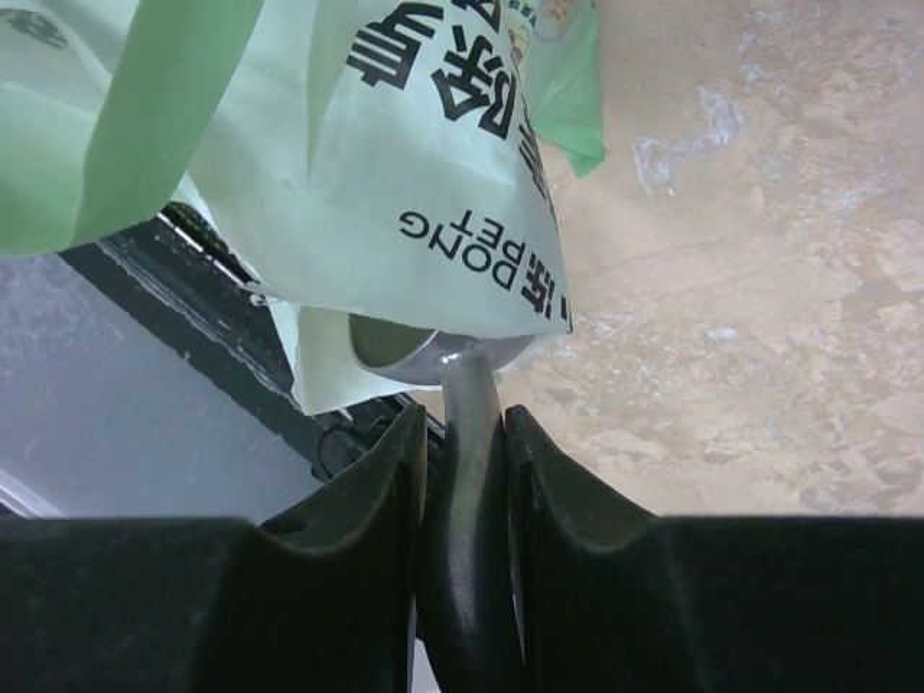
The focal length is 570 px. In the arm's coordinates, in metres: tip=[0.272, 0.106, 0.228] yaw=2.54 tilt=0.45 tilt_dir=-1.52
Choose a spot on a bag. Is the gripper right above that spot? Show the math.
Bag: at (363, 173)
Spot straight below the gripper: (576, 196)
Error right in the picture ≈ -0.024 m
Error up in the picture ≈ 0.061 m
Picture right, in the arm's axes = (cos(yaw), sin(yaw)) = (cos(2.54), sin(2.54)) = (-0.824, 0.566)
Picture up, in the arm's axes = (-sin(yaw), cos(yaw)) = (-0.566, -0.824)
Move = error right · picture right + error up · picture up = -0.024 · (-0.824, 0.566) + 0.061 · (-0.566, -0.824) = (-0.015, -0.064) m
Target = tip + move = (0.272, 0.106) + (-0.015, -0.064) = (0.257, 0.042) m
Distance to move = √((-0.015)² + (-0.064)²) = 0.066 m
Lined up (within 0.02 m)? 0.066 ≥ 0.02, so no
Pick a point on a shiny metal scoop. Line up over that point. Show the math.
Shiny metal scoop: at (465, 378)
Spot straight below the gripper: (576, 196)
Error right in the picture ≈ -0.001 m
Error up in the picture ≈ 0.012 m (measured parallel to the ground, though from here the point appears below the landing spot)
Picture right, in the arm's axes = (cos(yaw), sin(yaw)) = (cos(2.54), sin(2.54)) = (-0.824, 0.566)
Picture up, in the arm's axes = (-sin(yaw), cos(yaw)) = (-0.566, -0.824)
Move = error right · picture right + error up · picture up = -0.001 · (-0.824, 0.566) + 0.012 · (-0.566, -0.824) = (-0.006, -0.010) m
Target = tip + move = (0.272, 0.106) + (-0.006, -0.010) = (0.266, 0.096) m
Distance to move = √((-0.006)² + (-0.010)²) = 0.012 m
Lined up already (within 0.02 m)? 0.012 < 0.02, so yes
